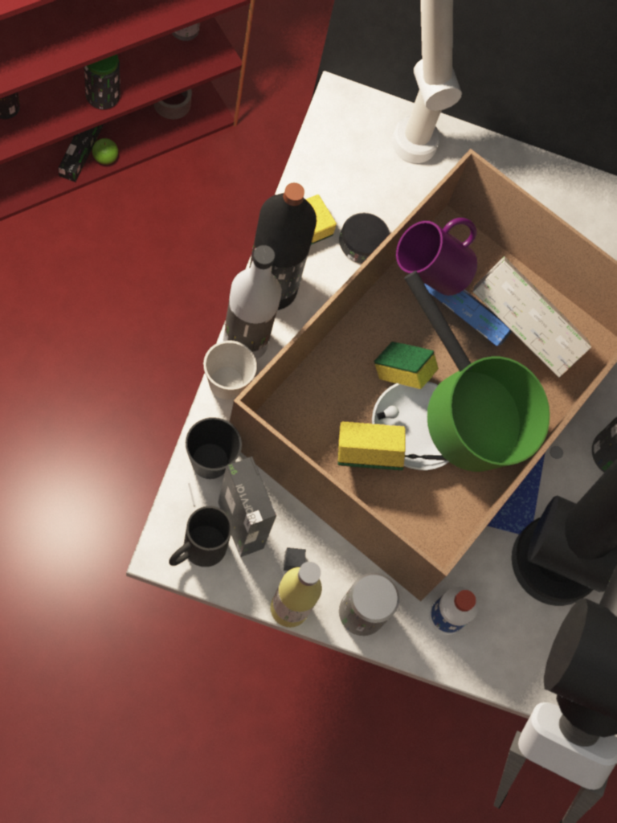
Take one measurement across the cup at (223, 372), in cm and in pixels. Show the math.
Actual size ≈ 8.9 cm
Edge pixels: (209, 386), (248, 348)
Size in pixels = √((248 − 209)² + (386 − 348)²) = 54 px
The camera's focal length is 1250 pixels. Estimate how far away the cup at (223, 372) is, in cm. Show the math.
Depth = focal length × actual size ÷ size in pixels = 1250 × 8.9 ÷ 54 = 206.0 cm
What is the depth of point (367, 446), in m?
1.913
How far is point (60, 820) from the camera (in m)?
2.554
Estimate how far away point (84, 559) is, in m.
2.752
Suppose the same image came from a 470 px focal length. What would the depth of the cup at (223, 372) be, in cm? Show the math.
Depth = focal length × actual size ÷ size in pixels = 470 × 8.9 ÷ 54 = 77.5 cm
